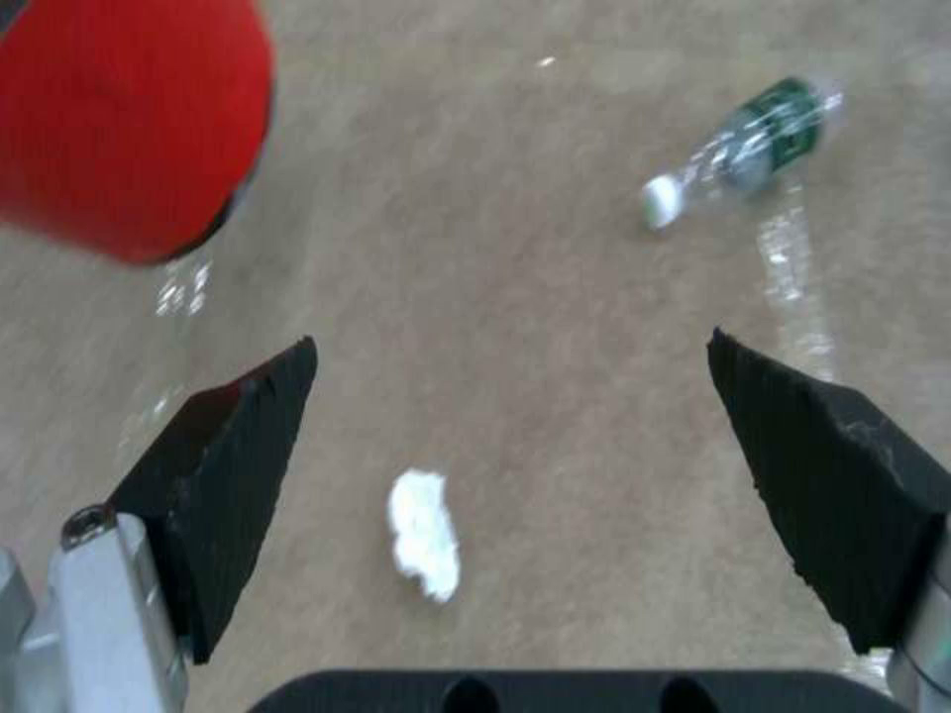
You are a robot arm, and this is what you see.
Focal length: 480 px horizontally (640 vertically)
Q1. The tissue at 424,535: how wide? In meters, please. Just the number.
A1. 0.044

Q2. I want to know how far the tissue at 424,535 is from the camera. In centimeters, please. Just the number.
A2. 33.4

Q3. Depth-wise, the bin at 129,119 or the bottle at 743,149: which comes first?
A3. bin

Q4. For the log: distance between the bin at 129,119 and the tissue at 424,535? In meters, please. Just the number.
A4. 0.241

